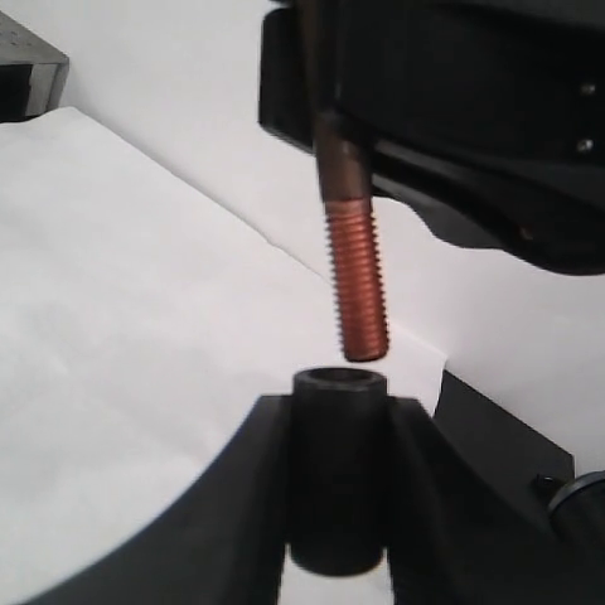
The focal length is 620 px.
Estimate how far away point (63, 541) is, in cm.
37.0
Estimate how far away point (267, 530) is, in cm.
8.4
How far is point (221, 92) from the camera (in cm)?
71.1
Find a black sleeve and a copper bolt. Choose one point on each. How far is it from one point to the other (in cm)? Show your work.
Black sleeve: at (338, 490), depth ≈ 10.2 cm
Copper bolt: at (353, 277), depth ≈ 10.3 cm
Difference across the image ≈ 3.5 cm
Depth difference = 10.3 - 10.2 = 0.1 cm
Straight-line distance = √(difference across the image² + depth difference²) = √(3.5² + 0.1²) = 3.5 cm
